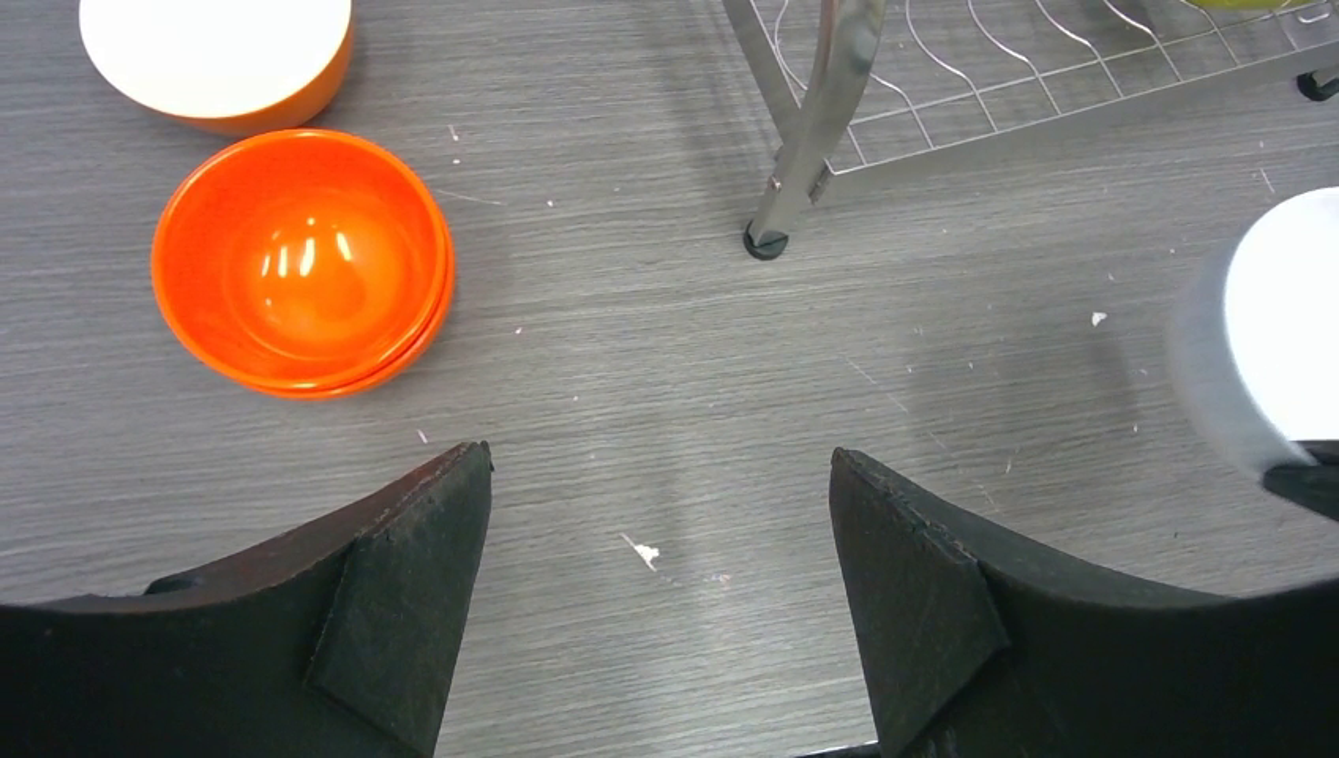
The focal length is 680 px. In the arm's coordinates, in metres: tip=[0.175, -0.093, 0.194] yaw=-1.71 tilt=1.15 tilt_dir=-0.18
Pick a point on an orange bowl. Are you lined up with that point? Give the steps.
Orange bowl: pixel (303, 259)
Spot straight below the gripper: (624, 525)
Error right in the image ≈ -0.145 m
Error up in the image ≈ 0.110 m
Image right, in the arm's axes = (cos(yaw), sin(yaw)) = (cos(-1.71), sin(-1.71)) = (-0.139, -0.990)
Image up, in the arm's axes = (-sin(yaw), cos(yaw)) = (0.990, -0.139)
Move = error right · image right + error up · image up = -0.145 · (-0.139, -0.990) + 0.110 · (0.990, -0.139) = (0.129, 0.128) m
Goal = tip + move = (0.175, -0.093) + (0.129, 0.128) = (0.304, 0.035) m
Length of the move = √(0.129² + 0.128²) = 0.182 m
Lined up (within 0.02 m)? 0.182 ≥ 0.02, so no
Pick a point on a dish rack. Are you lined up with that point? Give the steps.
Dish rack: pixel (1001, 75)
Spot straight below the gripper: (624, 525)
Error right in the image ≈ 0.221 m
Error up in the image ≈ 0.266 m
Image right, in the arm's axes = (cos(yaw), sin(yaw)) = (cos(-1.71), sin(-1.71)) = (-0.139, -0.990)
Image up, in the arm's axes = (-sin(yaw), cos(yaw)) = (0.990, -0.139)
Move = error right · image right + error up · image up = 0.221 · (-0.139, -0.990) + 0.266 · (0.990, -0.139) = (0.233, -0.256) m
Goal = tip + move = (0.175, -0.093) + (0.233, -0.256) = (0.408, -0.349) m
Length of the move = √(0.233² + (-0.256)²) = 0.346 m
Lined up (within 0.02 m)? 0.346 ≥ 0.02, so no
